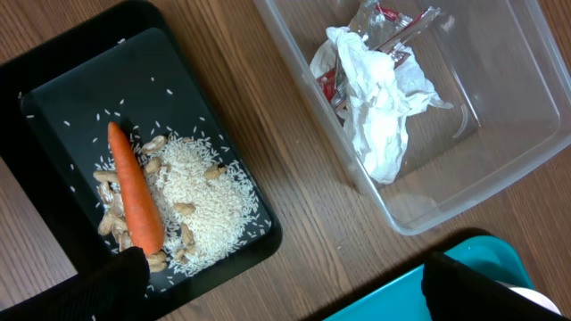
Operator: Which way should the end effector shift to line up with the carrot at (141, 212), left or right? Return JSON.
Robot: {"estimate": "left"}
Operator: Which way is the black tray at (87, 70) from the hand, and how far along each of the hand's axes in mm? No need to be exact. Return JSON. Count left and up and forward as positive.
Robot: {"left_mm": 203, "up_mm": 27, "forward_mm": 231}
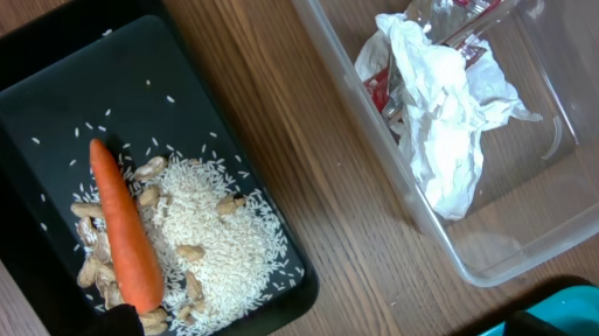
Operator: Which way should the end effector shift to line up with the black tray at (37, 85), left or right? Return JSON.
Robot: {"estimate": "left"}
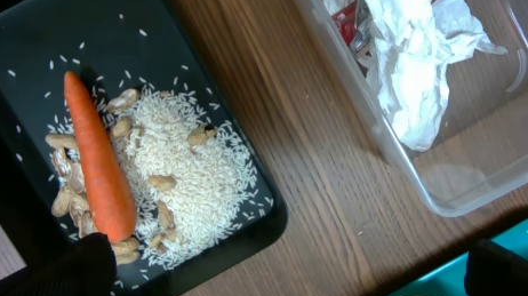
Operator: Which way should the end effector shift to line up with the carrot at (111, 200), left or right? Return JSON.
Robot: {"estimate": "left"}
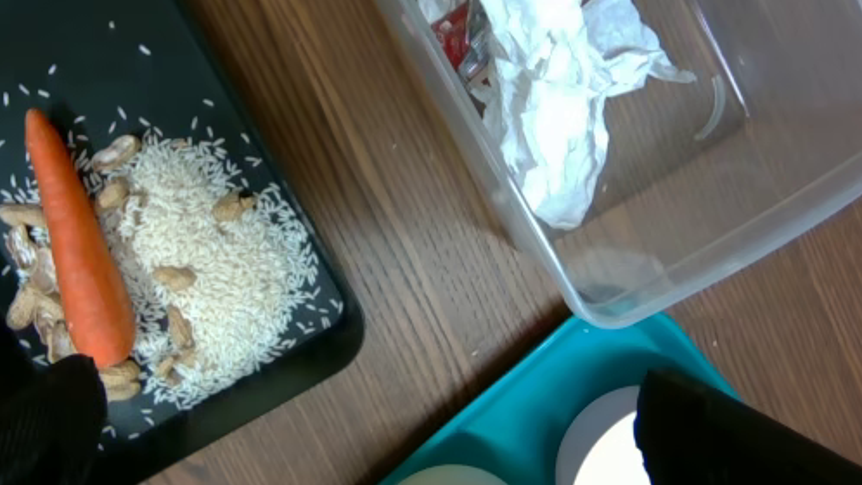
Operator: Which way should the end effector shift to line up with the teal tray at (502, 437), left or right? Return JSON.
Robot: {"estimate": "right"}
